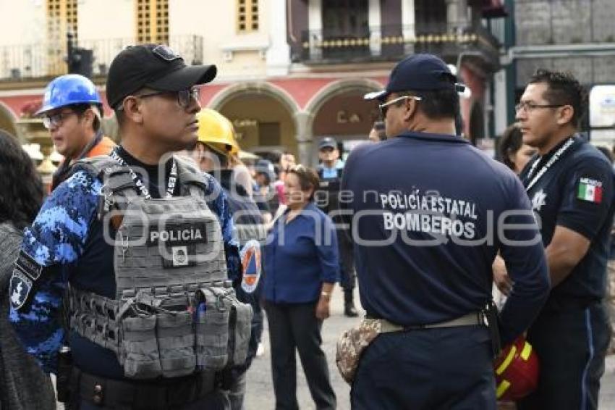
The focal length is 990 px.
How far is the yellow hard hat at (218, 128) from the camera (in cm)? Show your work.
Edge pixels: (197, 124), (239, 147)
Actual span ~ 26.9 cm
Span in the image = sqrt((239 - 197)**2 + (147 - 124)**2) = 48 px
Depth = focal length * actual span / span in the image = 990 * 26.9 / 48 = 554.8 cm
